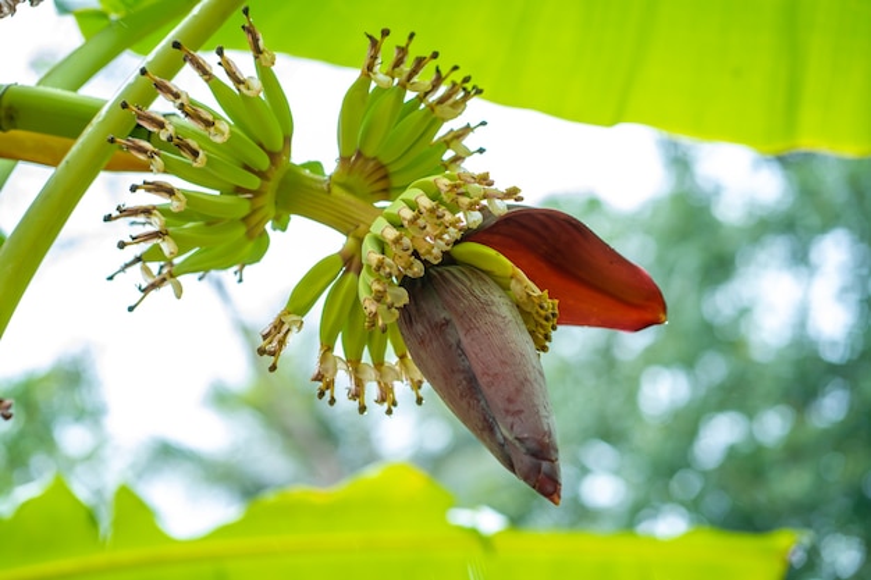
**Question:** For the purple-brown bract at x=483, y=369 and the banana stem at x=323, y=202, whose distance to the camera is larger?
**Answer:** The banana stem

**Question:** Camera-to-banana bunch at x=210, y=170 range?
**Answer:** Roughly 1.29 meters

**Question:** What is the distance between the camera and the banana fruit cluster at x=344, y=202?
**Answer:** Roughly 1.34 meters

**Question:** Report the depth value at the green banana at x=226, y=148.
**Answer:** Roughly 1.30 meters

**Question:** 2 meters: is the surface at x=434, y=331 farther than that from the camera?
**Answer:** No

